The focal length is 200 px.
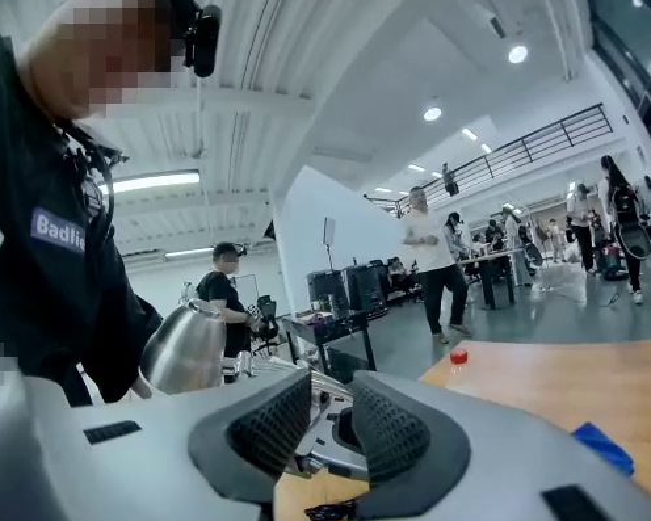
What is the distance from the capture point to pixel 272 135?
1.869 metres

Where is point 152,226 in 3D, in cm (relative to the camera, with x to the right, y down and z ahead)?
(-302.7, -65.2, 286.4)

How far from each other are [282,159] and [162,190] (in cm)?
164.9

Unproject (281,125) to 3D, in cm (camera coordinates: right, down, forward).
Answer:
(-43.5, -133.5, 175.2)

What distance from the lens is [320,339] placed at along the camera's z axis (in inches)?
48.83

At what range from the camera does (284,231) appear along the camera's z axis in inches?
109.54

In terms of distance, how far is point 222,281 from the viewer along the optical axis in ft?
3.941

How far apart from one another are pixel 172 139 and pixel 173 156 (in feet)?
0.817

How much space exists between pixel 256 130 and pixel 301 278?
6.224ft

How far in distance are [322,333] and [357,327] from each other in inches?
11.83

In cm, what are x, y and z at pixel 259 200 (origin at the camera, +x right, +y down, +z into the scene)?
(-101.6, -93.5, 293.7)

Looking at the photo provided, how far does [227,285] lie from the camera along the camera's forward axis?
4.006 feet

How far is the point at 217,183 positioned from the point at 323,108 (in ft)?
5.686

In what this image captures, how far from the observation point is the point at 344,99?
1.342 meters

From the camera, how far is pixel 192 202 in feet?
8.149

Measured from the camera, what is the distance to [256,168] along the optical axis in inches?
92.63

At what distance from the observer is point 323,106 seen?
54.48 inches
